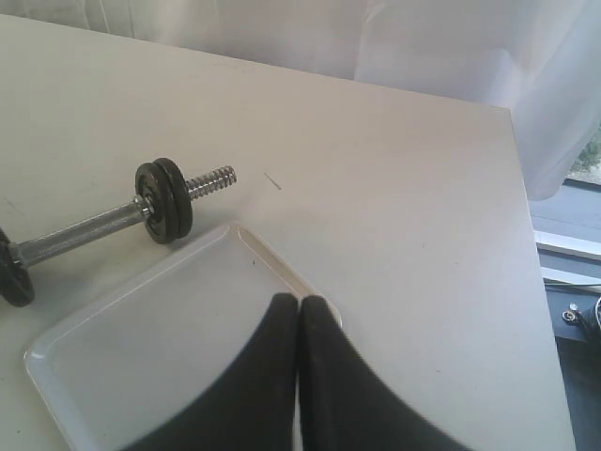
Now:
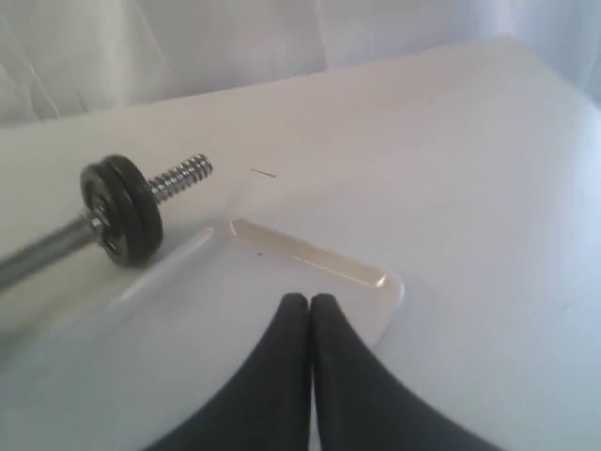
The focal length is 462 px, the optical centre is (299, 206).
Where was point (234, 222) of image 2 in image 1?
[240, 228]
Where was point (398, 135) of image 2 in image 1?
[387, 182]
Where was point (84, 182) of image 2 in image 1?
[139, 176]
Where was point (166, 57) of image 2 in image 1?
[219, 16]
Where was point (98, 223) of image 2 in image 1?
[145, 209]
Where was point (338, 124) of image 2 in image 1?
[345, 148]
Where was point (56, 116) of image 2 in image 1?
[105, 28]
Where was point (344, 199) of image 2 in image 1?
[327, 232]
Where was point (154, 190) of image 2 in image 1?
[190, 190]
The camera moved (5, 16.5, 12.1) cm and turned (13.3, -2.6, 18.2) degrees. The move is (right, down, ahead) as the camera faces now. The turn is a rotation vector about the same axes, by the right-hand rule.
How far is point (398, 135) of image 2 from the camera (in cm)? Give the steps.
Match in image 1: (387, 182)
Lens distortion: small
Corrected for the turn = (387, 182) rotated by (-13.3, 2.6, -18.2) degrees = (414, 258)
Parallax in y = 258 − 135 = 123 px
Pixels from centre = 258 − 206 = 52 px
Depth = (focal length × move down − pixels from centre × move ahead) / parallax = (462 × 16.5 − 52 × 12.1) / 123 = (7623 − 629.2) / 123 = 6993.8 / 123 = 56.9 cm
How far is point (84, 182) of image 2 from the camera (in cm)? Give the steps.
Match in image 1: (139, 176)
Lens distortion: small
Corrected for the turn = (139, 176) rotated by (-13.3, 2.6, -18.2) degrees = (174, 331)
Parallax in y = 331 − 182 = 149 px
Pixels from centre = 331 − 206 = 125 px
Depth = (focal length × move down − pixels from centre × move ahead) / parallax = (462 × 16.5 − 125 × 12.1) / 149 = (7623 − 1512.5) / 149 = 6110.5 / 149 = 41.0 cm
